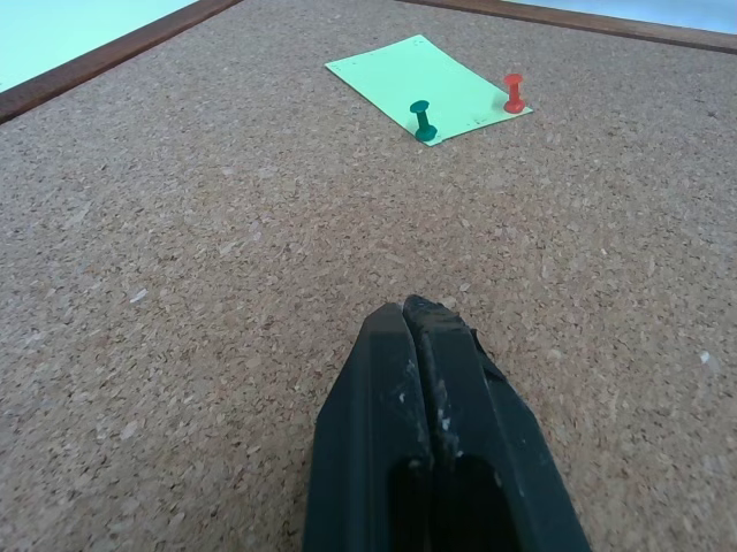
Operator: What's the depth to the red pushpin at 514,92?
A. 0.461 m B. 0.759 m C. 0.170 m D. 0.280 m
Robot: C
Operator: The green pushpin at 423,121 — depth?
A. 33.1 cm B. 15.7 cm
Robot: B
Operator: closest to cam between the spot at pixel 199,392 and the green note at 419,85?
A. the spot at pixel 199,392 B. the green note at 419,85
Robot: A
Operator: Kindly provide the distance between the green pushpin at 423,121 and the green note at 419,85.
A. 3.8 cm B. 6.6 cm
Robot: A
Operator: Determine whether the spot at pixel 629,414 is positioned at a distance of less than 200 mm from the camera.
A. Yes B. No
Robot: A
